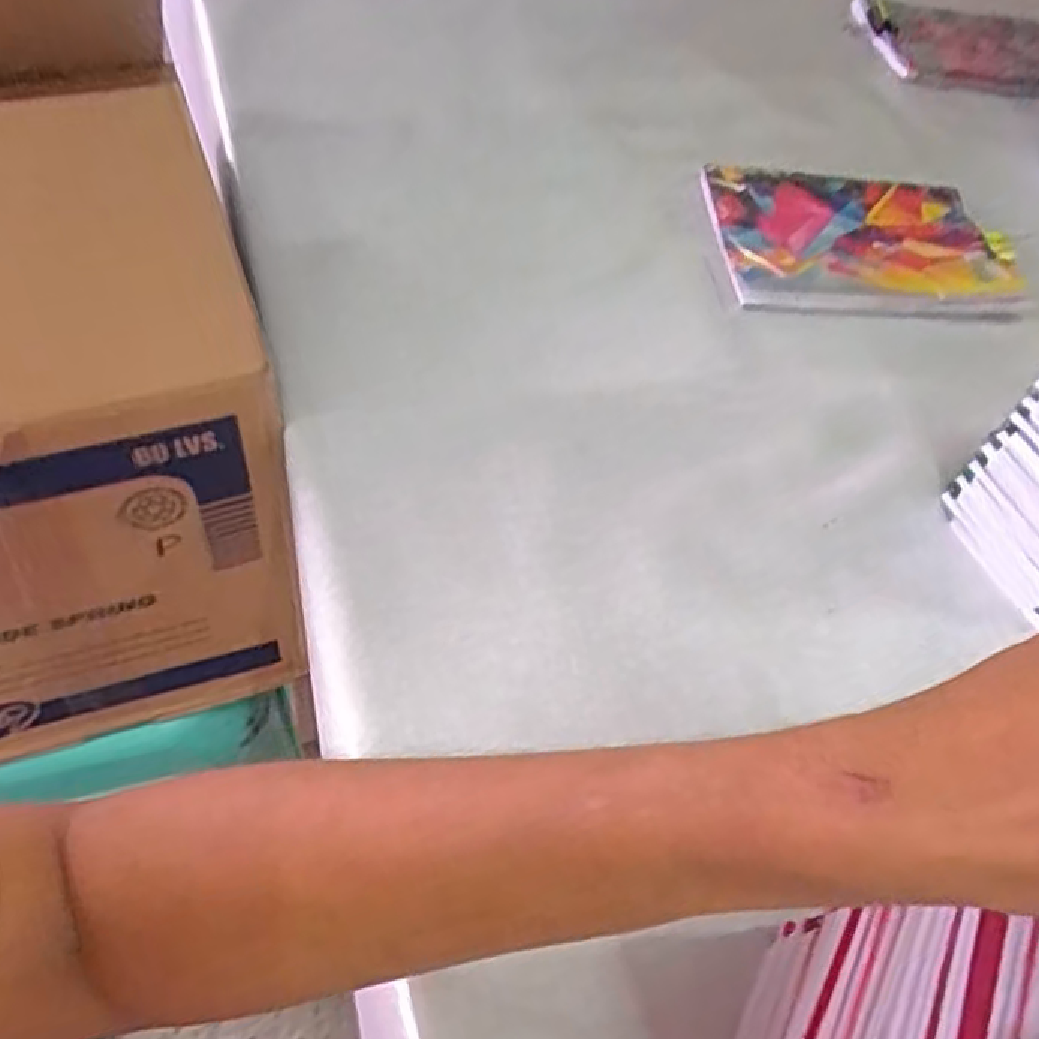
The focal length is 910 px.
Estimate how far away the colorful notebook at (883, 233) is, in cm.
62.5
